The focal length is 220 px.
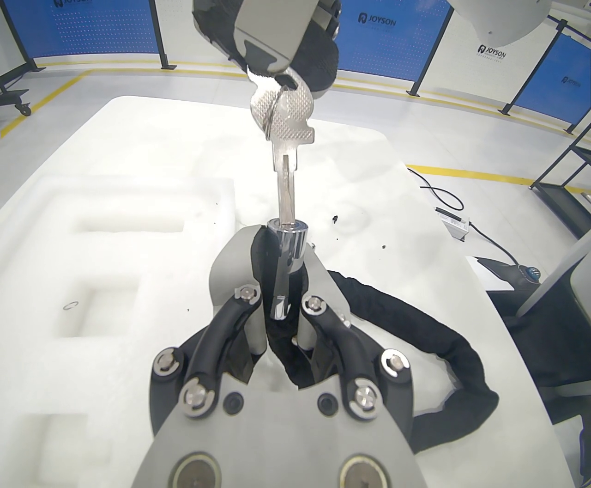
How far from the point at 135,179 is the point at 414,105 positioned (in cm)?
320.8

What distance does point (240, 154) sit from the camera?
1.206 ft

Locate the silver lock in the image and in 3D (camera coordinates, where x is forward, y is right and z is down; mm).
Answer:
(289, 247), at (105, 3, -1)

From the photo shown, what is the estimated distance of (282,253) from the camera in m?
0.105

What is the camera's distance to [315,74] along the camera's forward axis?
8.3 centimetres

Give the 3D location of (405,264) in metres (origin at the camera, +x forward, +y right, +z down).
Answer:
(0.277, 0.156, 0.020)

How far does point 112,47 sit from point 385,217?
134.99 inches

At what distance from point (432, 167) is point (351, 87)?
5.311ft

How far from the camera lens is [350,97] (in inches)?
92.48

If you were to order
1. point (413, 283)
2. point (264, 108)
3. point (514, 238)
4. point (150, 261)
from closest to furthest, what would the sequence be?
point (264, 108)
point (150, 261)
point (413, 283)
point (514, 238)

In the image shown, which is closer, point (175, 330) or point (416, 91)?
point (175, 330)

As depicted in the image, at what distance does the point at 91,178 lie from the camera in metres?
0.228

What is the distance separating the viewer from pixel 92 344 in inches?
5.67

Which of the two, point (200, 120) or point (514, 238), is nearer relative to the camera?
point (200, 120)

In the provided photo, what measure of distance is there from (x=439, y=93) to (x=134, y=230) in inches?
154.85

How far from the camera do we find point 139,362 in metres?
0.142

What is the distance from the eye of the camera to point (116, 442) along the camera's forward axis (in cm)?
11.5

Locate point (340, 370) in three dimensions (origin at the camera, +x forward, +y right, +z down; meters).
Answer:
(0.067, 0.018, 0.038)
